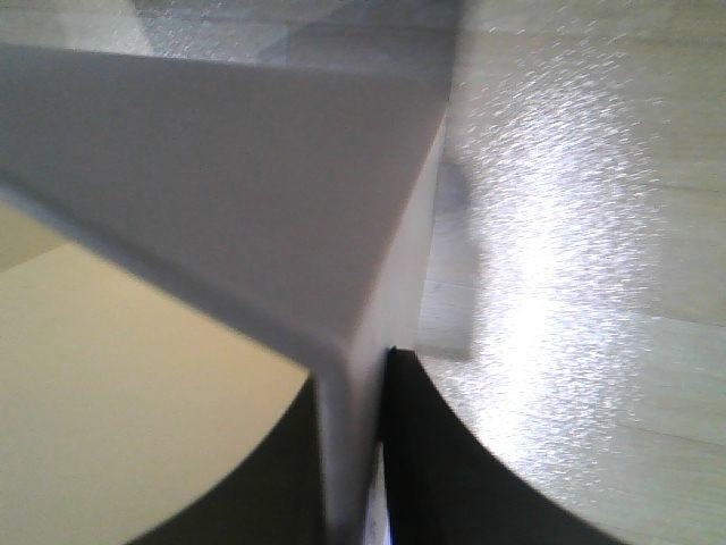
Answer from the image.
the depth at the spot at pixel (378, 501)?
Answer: Approximately 5.4 inches.
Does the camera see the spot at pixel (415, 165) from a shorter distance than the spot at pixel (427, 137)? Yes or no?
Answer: Yes.
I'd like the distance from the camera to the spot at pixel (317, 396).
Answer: Approximately 3.6 inches.
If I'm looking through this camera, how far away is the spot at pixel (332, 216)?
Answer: Approximately 3.6 inches.
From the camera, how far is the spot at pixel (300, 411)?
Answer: Approximately 3.6 inches.
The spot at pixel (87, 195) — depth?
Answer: Approximately 3.4 inches.
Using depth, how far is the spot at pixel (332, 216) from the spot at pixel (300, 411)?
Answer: Approximately 1.3 inches.
